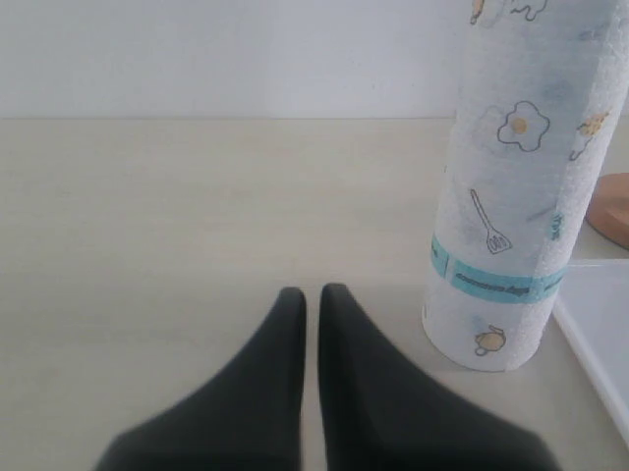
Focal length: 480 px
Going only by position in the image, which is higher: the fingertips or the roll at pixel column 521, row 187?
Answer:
the roll at pixel column 521, row 187
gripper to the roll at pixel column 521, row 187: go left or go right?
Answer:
right
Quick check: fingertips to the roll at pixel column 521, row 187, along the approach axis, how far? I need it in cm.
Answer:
13.7 cm
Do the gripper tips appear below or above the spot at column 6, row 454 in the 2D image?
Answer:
above
